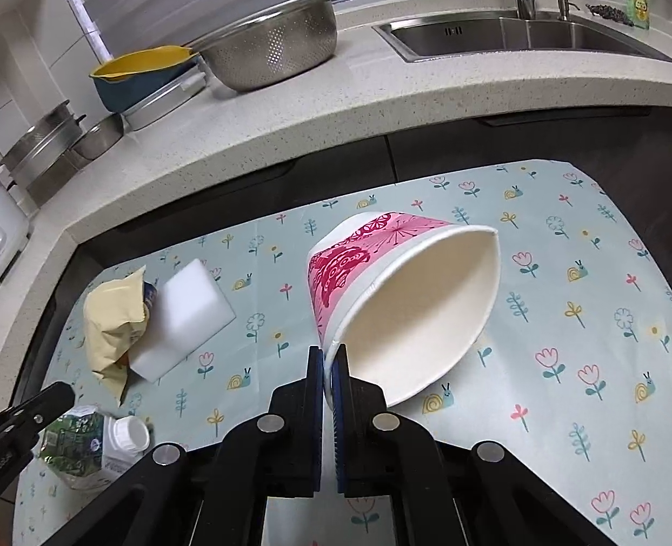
Q: Pixel x=373, y=0 vs pixel x=591, y=424: is the first one nearer the camera?
(A) No
(B) Yes
A: A
Q: Looking at this photo, would you say pixel x=61, y=117 is nearer to the camera than pixel x=97, y=94?
(A) No
(B) Yes
A: B
Q: Can you tell how far pixel x=208, y=6 is from the camera?
(A) 635 mm
(B) 292 mm
(C) 135 mm
(D) 62 mm
A: A
Q: Distance of pixel x=267, y=6 from the lens?
(A) 1408 mm
(B) 659 mm
(C) 3011 mm
(D) 308 mm
A: B
Q: Give me the depth of pixel x=468, y=424.
(A) 34 mm
(B) 74 mm
(C) 355 mm
(D) 162 mm
A: D
Q: Estimate the true distance between pixel x=61, y=117 and pixel x=468, y=424.
(A) 1009 mm
(B) 3906 mm
(C) 2488 mm
(D) 1584 mm
A: A
